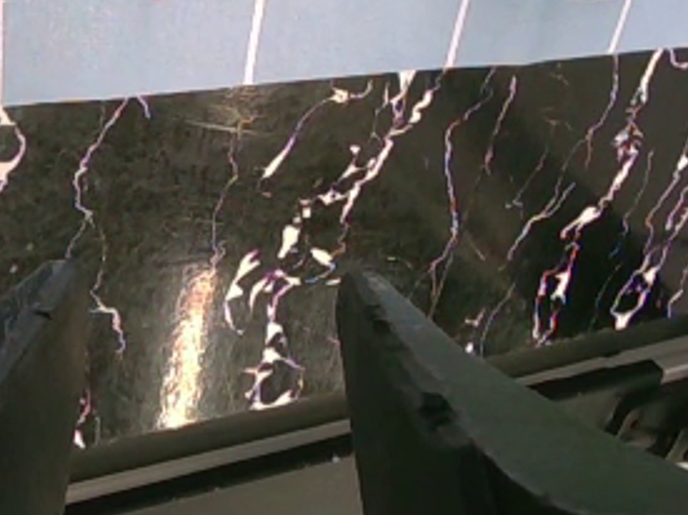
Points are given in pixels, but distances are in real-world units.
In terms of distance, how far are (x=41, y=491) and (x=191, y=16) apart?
0.658 feet

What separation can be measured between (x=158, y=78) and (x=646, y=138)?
0.812 ft

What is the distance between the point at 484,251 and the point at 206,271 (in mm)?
137

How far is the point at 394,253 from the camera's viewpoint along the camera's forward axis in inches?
16.00

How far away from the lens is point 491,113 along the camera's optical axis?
38.7 cm

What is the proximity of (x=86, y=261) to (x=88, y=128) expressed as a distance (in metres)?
0.052

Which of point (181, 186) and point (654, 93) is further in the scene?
point (654, 93)

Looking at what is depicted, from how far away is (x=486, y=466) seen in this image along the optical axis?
7.9 cm

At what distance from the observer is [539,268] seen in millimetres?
468

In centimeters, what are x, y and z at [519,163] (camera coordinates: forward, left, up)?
(41.4, -7.2, 4.0)

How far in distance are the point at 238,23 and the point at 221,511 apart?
0.237 m

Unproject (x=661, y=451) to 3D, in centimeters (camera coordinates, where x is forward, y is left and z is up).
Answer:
(63.4, -19.1, -11.6)

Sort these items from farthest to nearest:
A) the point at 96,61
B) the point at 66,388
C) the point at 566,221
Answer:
the point at 566,221, the point at 96,61, the point at 66,388

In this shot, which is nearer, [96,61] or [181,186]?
[96,61]

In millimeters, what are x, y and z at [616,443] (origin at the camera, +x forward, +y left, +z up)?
(89, -23, -16)

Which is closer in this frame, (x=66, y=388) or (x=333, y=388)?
(x=66, y=388)

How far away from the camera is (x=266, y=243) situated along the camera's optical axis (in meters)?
0.364

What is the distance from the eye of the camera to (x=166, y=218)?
33.2cm

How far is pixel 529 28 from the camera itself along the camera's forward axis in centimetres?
36.8

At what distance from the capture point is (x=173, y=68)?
0.296 metres

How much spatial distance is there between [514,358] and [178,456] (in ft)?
0.589

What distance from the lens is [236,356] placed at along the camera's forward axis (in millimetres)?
393

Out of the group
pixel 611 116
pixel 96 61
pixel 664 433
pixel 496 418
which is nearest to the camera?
pixel 496 418
